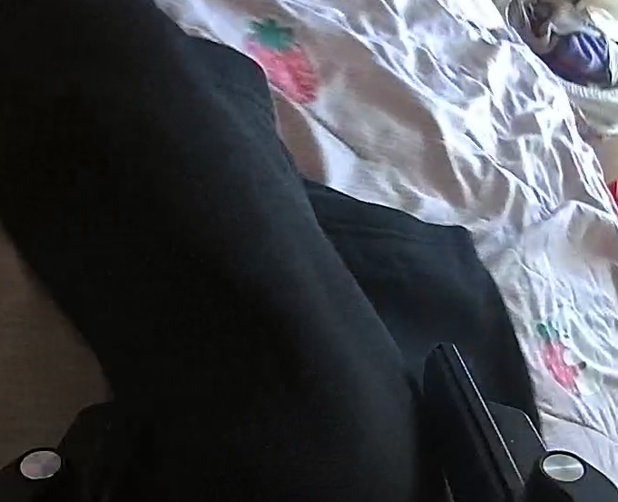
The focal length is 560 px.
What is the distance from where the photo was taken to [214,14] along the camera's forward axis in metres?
0.334

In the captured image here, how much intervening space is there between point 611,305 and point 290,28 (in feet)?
1.312

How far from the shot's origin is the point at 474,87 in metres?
0.519

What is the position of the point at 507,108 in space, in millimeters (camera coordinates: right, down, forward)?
(209, -148, 548)

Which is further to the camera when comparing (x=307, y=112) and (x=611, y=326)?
(x=611, y=326)

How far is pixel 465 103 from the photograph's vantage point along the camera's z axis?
47.5 centimetres

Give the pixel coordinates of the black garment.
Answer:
(155, 208)

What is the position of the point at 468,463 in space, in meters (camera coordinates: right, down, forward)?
(0.027, 0.036, 0.086)

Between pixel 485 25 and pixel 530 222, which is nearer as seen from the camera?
pixel 530 222

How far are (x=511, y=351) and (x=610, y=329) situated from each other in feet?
0.738

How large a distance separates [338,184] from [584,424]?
262 millimetres

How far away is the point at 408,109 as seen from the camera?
1.298 ft

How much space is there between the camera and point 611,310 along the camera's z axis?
0.495 meters

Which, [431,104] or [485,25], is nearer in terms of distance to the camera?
[431,104]

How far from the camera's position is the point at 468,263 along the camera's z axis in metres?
0.340

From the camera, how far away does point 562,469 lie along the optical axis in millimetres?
72

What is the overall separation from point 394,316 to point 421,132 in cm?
16.7

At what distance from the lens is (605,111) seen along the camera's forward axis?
55.14 inches
